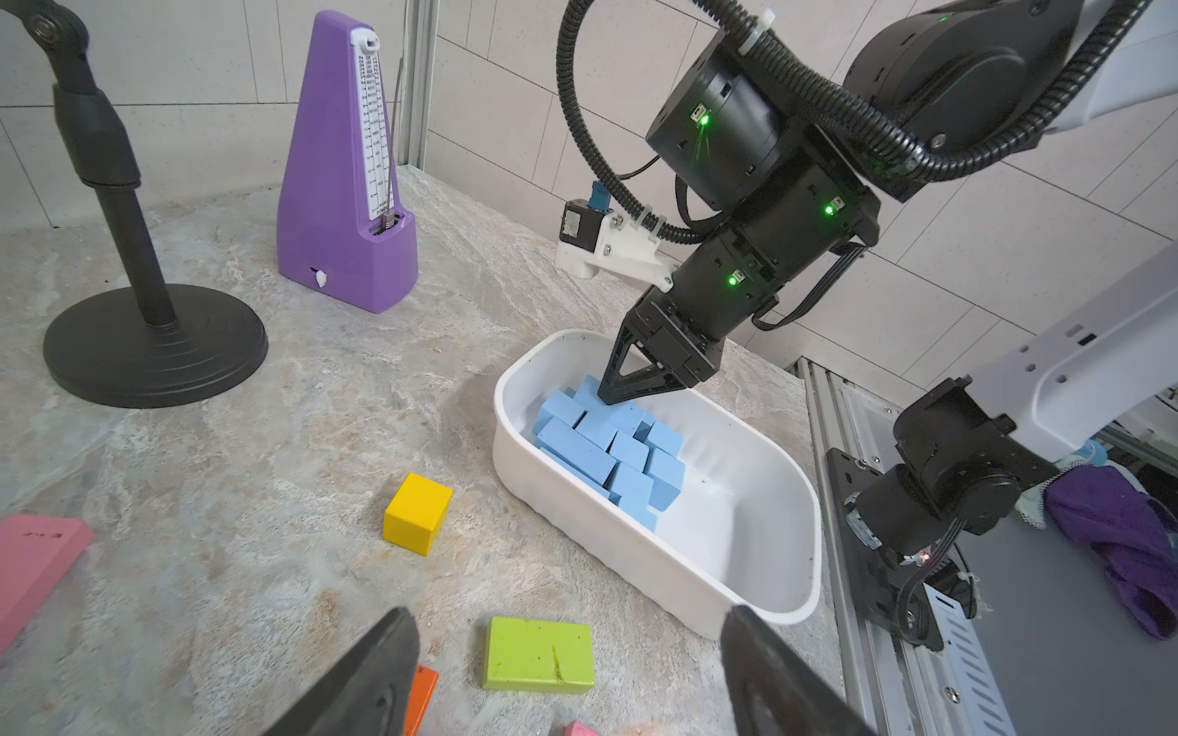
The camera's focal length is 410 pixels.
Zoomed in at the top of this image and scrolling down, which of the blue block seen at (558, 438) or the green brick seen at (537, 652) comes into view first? the blue block
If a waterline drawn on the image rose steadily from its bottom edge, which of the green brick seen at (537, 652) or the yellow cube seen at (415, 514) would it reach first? the green brick
